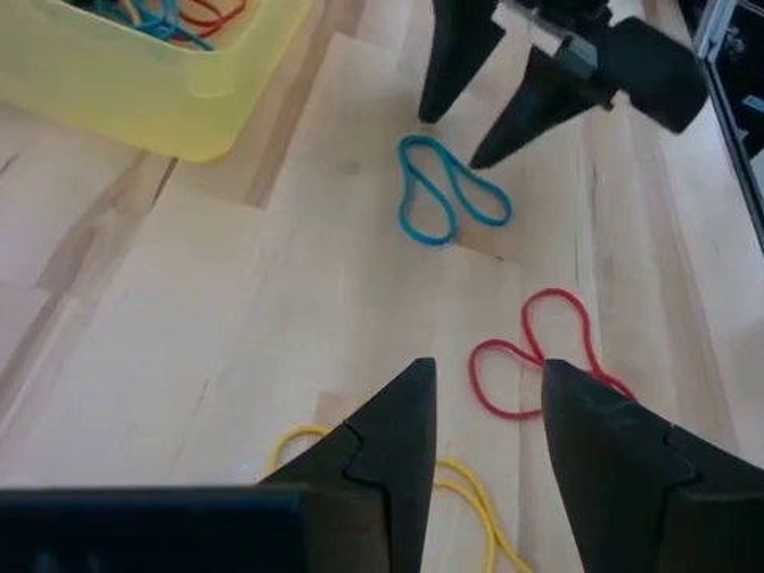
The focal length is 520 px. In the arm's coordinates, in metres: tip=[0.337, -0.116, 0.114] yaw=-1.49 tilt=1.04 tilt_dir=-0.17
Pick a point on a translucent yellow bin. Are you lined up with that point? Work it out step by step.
Translucent yellow bin: at (29, 53)
Spot straight below the gripper: (363, 503)
Gap right in the image ≈ -0.155 m
Gap up in the image ≈ 0.139 m
Image right, in the arm's axes = (cos(yaw), sin(yaw)) = (cos(-1.49), sin(-1.49)) = (0.081, -0.997)
Image up, in the arm's axes = (-sin(yaw), cos(yaw)) = (0.997, 0.081)
Move = gap right × image right + gap up × image up = -0.155 × (0.081, -0.997) + 0.139 × (0.997, 0.081) = (0.126, 0.166) m
New position = tip + move = (0.337, -0.116) + (0.126, 0.166) = (0.463, 0.050) m
Length of the move = √(0.126² + 0.166²) = 0.208 m
Lined up (within 0.02 m)? 0.208 ≥ 0.02, so no
